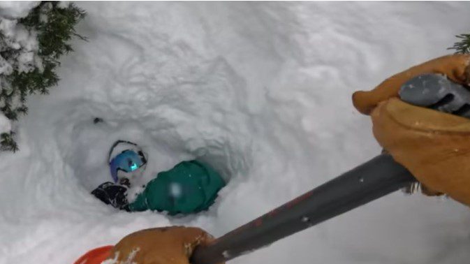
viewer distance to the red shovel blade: 1196 mm
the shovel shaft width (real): 36 mm
